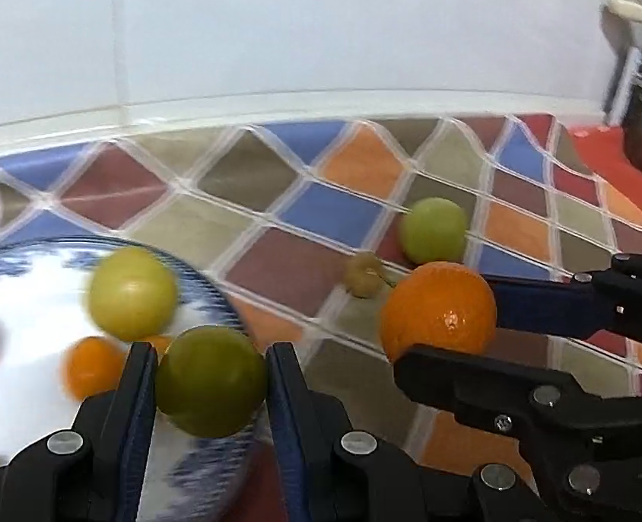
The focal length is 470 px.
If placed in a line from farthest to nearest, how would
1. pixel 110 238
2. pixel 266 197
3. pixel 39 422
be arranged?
pixel 266 197, pixel 110 238, pixel 39 422

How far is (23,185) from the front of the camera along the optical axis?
0.295 metres

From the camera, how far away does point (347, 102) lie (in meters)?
0.421

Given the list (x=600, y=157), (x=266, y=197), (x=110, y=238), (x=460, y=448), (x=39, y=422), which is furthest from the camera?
(x=600, y=157)

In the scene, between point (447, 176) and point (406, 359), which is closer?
point (406, 359)

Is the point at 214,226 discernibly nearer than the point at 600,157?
Yes

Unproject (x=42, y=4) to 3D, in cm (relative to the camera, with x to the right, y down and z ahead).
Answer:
(-18.5, -18.1, 24.7)

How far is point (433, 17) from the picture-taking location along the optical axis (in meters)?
0.409

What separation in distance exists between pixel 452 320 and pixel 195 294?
0.159 meters

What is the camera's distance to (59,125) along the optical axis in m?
0.310

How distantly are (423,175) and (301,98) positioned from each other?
5.41 inches

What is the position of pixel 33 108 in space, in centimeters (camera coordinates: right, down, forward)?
(-21.4, -11.7, 29.2)

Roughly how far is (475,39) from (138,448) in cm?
50.3

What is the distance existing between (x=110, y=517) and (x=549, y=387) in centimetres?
10.4

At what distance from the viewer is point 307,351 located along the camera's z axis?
259 millimetres

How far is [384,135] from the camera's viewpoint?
0.423 m

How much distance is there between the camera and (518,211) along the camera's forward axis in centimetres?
42.5

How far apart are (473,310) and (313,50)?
12.05 inches

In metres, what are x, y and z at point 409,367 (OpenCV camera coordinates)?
(0.029, 0.033, 0.143)

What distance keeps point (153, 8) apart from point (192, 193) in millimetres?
148

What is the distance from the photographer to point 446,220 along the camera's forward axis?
12.45 inches

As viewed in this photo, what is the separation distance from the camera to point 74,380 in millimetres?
187

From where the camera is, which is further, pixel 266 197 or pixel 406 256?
pixel 266 197
